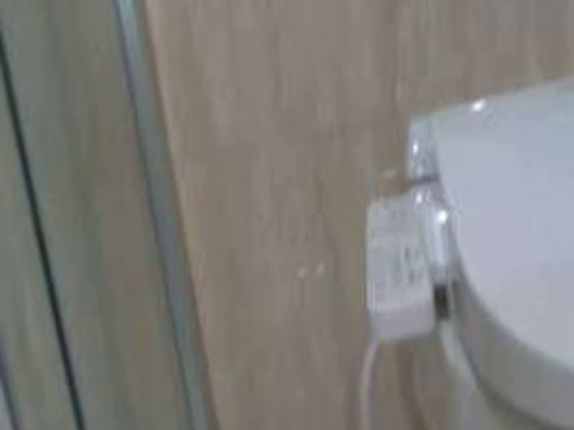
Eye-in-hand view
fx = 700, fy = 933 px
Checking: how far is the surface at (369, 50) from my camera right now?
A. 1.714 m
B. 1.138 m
B

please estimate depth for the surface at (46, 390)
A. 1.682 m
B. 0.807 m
B

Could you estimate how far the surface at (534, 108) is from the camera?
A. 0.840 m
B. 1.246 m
A

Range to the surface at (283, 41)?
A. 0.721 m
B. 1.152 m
B

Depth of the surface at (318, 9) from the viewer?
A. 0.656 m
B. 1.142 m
B

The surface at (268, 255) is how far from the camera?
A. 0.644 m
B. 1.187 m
B

